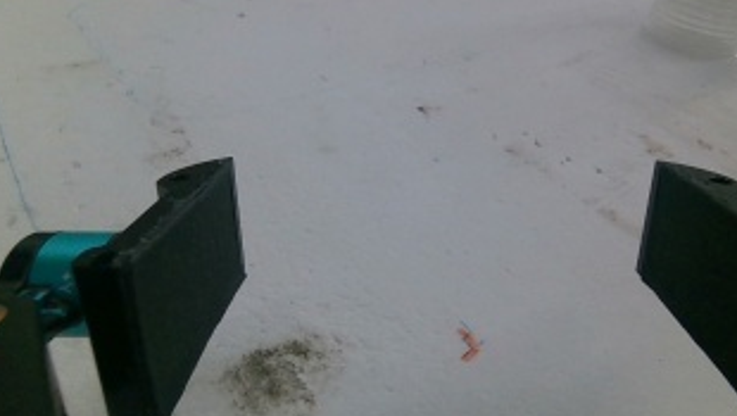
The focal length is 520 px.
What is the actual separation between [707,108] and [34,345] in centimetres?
33.7

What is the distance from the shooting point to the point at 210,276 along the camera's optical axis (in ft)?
0.276

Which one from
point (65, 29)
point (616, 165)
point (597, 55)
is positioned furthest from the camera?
point (597, 55)

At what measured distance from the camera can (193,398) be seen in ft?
0.437

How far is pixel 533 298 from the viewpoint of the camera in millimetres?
167

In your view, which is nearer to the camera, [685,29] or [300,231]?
[300,231]

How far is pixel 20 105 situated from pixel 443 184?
188mm

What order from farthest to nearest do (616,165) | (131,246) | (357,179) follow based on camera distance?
(616,165), (357,179), (131,246)

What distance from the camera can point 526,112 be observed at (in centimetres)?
26.4

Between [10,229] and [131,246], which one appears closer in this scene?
[131,246]

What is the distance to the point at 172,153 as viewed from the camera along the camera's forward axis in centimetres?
21.3

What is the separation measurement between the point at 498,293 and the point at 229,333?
0.083 m

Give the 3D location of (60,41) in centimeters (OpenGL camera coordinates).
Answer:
(-16.7, 9.1, -28.3)

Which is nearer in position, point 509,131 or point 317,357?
point 317,357

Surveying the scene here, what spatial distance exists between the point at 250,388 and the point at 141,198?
3.54 inches

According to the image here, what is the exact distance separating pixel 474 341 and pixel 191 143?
0.141 m

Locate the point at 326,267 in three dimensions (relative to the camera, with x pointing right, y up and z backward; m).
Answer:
(-0.013, -0.019, -0.171)

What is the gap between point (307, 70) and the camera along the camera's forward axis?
282 millimetres

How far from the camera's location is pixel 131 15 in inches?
12.65

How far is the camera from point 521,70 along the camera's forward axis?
12.11 inches

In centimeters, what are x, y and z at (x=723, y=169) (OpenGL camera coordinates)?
(17.1, 1.8, -23.8)

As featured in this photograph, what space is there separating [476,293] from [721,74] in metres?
0.288

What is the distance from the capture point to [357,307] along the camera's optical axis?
159 millimetres
